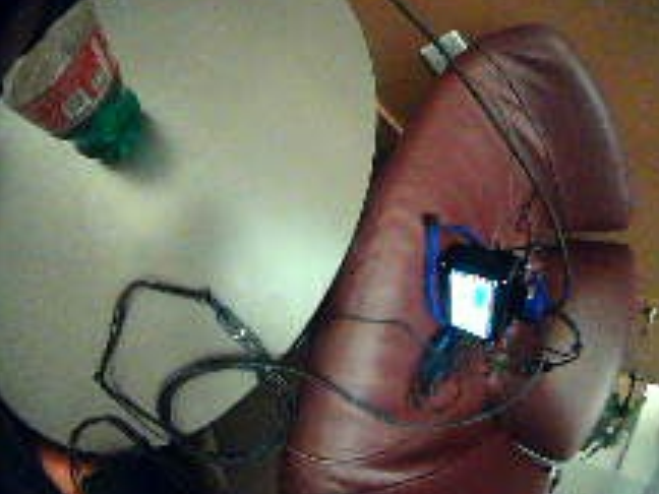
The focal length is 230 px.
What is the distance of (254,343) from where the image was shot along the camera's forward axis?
225 millimetres

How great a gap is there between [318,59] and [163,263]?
30.0 centimetres

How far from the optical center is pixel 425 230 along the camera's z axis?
0.288 meters

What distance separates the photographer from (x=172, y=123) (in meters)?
0.192

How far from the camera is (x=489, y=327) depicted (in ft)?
0.811

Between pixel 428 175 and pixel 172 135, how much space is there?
0.312 meters

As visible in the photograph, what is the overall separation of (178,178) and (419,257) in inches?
11.51

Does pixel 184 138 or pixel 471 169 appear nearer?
pixel 184 138

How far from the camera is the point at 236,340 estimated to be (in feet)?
0.712

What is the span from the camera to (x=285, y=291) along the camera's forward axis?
0.242 metres

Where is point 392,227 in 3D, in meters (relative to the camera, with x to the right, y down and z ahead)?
(0.078, -0.026, 0.284)

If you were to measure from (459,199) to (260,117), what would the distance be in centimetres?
28.2

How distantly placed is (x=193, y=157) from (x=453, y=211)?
1.074 ft

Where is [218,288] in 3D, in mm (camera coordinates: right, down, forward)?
(-112, 40, 216)

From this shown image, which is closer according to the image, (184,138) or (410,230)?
(184,138)

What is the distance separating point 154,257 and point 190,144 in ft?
0.381

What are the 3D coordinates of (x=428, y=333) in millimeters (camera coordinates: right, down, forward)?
(143, 126, 302)

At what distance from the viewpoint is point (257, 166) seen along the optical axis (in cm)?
22.8

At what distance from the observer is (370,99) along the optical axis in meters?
0.276

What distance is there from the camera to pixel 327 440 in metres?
0.232

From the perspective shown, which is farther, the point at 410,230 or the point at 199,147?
the point at 410,230
